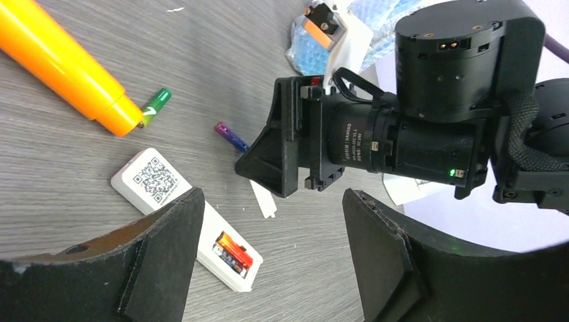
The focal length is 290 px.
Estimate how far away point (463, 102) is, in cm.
16.5
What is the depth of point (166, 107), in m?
0.257
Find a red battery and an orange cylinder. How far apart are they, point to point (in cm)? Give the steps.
Red battery: at (224, 241), depth ≈ 24.9 cm
Orange cylinder: at (36, 41), depth ≈ 16.4 cm
Difference in the image plane ≈ 16.4 cm
Depth difference = 24.9 - 16.4 = 8.5 cm
Distance = √(difference in the image plane² + depth difference²) = √(16.4² + 8.5²) = 18.5 cm
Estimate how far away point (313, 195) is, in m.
0.421
